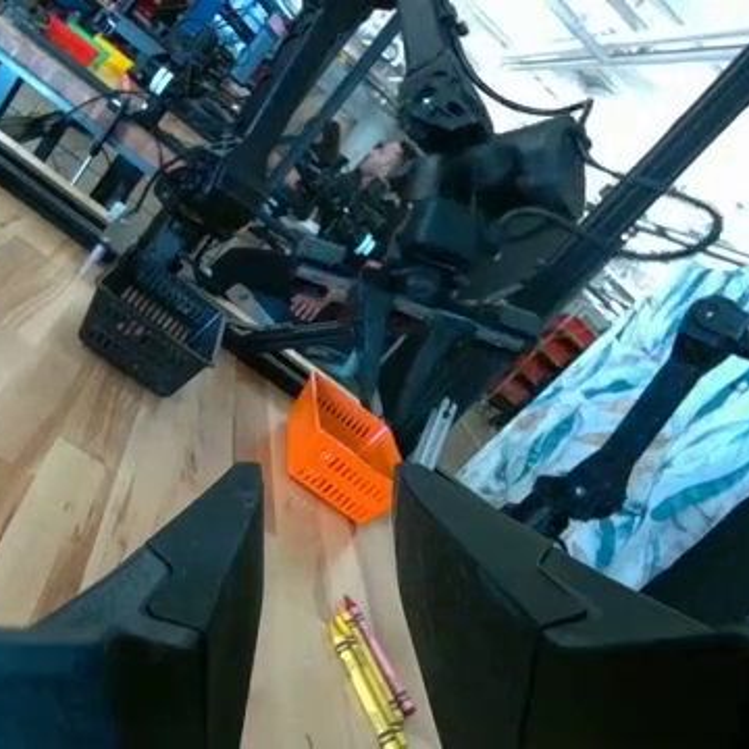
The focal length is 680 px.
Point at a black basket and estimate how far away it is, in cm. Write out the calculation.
Pixel: (152, 325)
Opposite edges: (96, 289), (211, 365)
Size in the image = √((211 - 96)² + (365 - 289)²) = 138 px
Actual size ≈ 10.6 cm
Depth = focal length · actual size / size in the image = 680 · 10.6 / 138 = 52.2 cm
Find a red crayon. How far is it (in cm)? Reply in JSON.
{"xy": [350, 606], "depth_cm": 48.6}
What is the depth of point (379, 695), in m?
0.427
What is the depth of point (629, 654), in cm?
4.8
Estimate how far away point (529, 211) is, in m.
0.473
